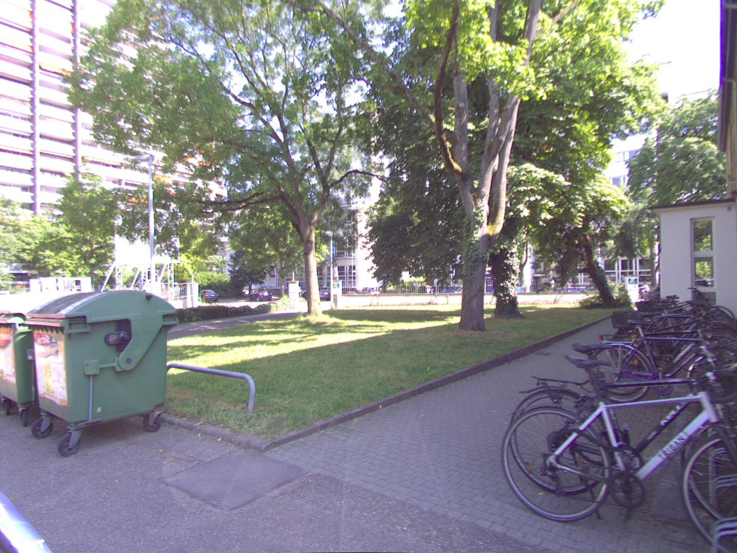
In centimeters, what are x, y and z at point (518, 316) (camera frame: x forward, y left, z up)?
(1763, -572, -148)

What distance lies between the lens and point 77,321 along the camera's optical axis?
4.04 m

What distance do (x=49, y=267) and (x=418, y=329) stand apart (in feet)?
190

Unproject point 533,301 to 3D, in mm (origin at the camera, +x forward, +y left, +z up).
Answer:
(28756, -10251, -1521)

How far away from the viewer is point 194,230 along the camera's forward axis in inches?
688

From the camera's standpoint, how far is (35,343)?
4.54 m

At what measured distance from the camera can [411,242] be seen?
61.1 feet

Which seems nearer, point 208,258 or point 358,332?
point 358,332

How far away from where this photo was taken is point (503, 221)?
12009 millimetres

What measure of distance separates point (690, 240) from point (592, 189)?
5.86m

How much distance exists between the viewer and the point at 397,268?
22.7 m

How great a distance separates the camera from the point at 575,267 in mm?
22613

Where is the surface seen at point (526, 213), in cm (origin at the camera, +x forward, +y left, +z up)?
(1453, -497, 192)

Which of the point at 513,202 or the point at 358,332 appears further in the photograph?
the point at 513,202

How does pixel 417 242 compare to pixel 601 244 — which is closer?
pixel 417 242

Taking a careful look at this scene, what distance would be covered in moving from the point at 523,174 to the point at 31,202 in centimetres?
8372

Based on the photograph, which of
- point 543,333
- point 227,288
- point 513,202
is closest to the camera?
point 543,333

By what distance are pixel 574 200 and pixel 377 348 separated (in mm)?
12680

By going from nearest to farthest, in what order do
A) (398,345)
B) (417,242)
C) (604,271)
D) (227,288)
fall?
(398,345) → (417,242) → (604,271) → (227,288)

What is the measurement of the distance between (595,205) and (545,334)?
36.1 ft

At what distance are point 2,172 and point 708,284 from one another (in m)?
90.5

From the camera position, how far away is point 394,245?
20.1 meters

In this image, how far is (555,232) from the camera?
68.5ft
